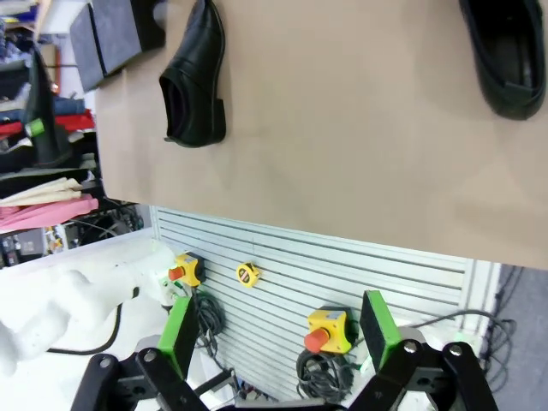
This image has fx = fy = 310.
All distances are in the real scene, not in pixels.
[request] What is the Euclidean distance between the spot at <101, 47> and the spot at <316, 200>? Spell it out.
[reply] Sixty-eight centimetres
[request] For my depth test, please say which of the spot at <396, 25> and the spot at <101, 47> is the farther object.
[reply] The spot at <101, 47>
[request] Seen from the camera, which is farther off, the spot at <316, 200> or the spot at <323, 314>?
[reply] The spot at <323, 314>
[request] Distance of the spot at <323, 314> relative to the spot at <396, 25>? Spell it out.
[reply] Fifty-two centimetres
